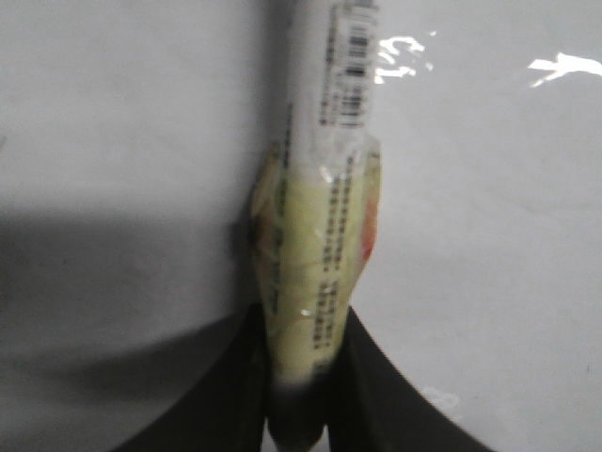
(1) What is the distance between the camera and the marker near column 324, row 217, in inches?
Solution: ~3.1 inches
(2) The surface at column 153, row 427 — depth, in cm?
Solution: ~6.6 centimeters
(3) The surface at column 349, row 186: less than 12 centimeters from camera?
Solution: Yes
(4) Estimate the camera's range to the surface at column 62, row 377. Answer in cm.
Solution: ~11.4 centimeters
